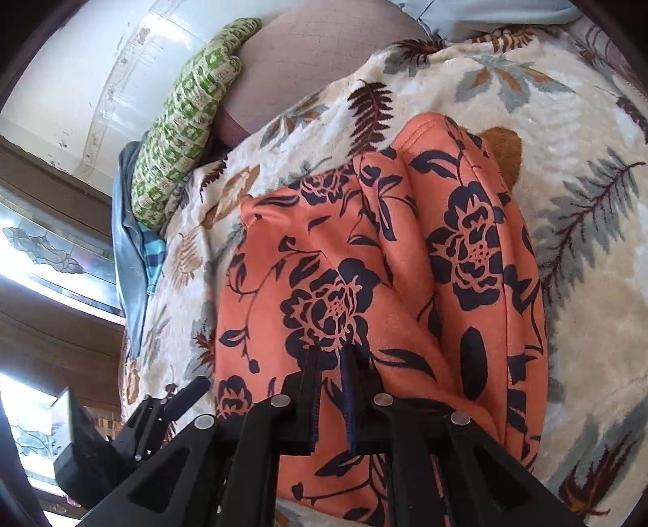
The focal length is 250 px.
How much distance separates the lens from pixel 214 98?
360 mm

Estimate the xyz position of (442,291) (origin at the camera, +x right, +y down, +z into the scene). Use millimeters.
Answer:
(58, 3, 117)

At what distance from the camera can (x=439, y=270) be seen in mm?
121

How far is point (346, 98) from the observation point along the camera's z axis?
0.847 feet

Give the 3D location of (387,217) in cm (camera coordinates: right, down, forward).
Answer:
(3.3, -3.8, 13.3)

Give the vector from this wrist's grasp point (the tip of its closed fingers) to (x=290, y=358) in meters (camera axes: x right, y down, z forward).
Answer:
(-0.024, 0.008, 0.017)

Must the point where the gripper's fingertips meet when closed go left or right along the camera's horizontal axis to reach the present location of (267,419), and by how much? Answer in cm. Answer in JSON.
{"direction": "left", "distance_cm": 2.0}

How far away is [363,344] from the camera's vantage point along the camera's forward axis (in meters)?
0.111

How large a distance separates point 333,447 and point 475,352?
3.14 inches

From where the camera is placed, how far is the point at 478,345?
0.306ft

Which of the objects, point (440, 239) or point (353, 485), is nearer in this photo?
point (353, 485)

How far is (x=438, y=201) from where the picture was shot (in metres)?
0.132

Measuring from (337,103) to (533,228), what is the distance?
0.321 m

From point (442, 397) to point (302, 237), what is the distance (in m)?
0.148

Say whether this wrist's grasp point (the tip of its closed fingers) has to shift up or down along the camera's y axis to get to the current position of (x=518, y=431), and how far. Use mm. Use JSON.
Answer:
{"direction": "down", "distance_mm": 25}

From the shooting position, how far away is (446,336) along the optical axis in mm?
108

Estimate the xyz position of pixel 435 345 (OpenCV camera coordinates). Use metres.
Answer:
(0.049, 0.027, 0.104)

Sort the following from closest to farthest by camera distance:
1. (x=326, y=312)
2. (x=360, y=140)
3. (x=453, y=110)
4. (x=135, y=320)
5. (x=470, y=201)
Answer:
(x=470, y=201)
(x=326, y=312)
(x=453, y=110)
(x=360, y=140)
(x=135, y=320)

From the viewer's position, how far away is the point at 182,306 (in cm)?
37.2

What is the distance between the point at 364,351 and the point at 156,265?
2.077 feet

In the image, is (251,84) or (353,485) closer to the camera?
(353,485)

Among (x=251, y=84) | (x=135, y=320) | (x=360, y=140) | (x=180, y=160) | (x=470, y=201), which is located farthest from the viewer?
(x=135, y=320)

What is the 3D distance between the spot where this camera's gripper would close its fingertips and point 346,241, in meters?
0.070

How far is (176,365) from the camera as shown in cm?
32.3

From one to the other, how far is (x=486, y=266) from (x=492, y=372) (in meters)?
0.049

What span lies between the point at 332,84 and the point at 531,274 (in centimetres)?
40.6

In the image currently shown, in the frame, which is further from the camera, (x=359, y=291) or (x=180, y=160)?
(x=180, y=160)
